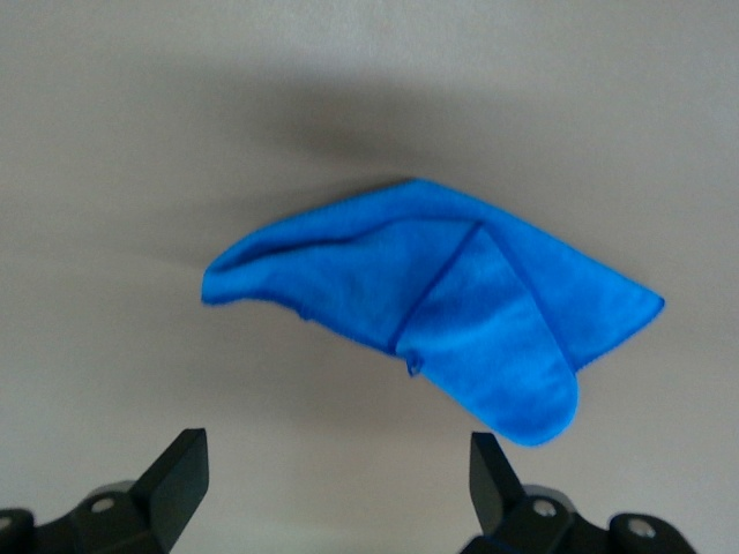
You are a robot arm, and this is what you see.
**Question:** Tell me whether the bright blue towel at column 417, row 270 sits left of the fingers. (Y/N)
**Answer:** N

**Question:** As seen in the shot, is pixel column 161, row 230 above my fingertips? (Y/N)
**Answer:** Y

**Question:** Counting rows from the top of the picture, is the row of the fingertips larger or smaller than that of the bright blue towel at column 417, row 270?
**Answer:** larger

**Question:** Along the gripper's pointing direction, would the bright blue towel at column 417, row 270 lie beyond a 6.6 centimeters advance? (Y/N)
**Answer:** Y

